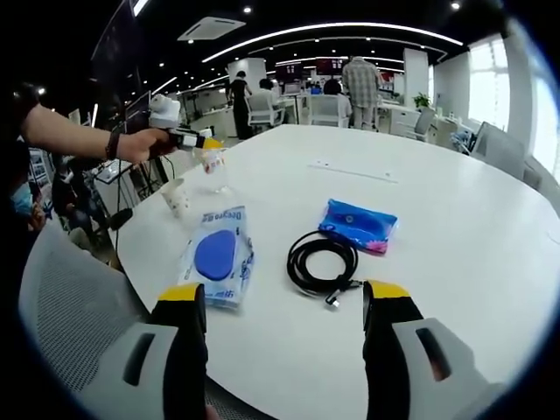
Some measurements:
Q: Find a blue pouch. Give the pixel, then the depth in cm. Answer in JSON.
A: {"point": [359, 225], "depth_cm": 30.2}
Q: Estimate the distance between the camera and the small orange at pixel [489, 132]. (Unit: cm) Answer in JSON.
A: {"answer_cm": null}
Q: Find a small paper cup. Give the pixel, then the depth in cm. Answer in JSON.
A: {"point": [175, 198], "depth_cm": 38.2}
Q: Point [391, 189] and point [251, 171]: how much farther off is the second one, in cm? Answer in JSON.
A: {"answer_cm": 16.4}
